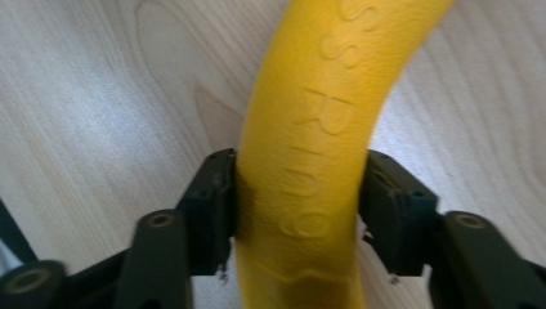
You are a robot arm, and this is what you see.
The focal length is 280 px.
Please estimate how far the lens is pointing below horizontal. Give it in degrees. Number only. 84
